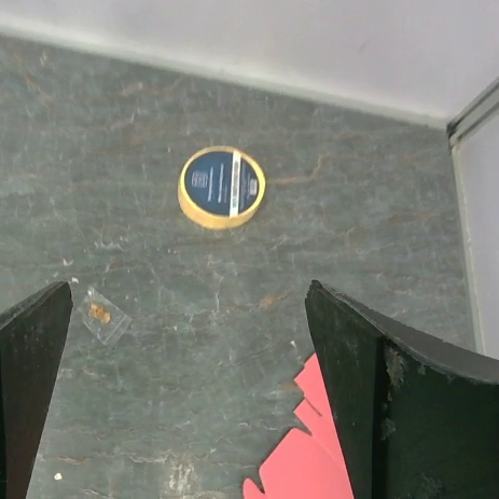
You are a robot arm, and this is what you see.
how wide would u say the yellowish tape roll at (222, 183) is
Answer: 103 mm
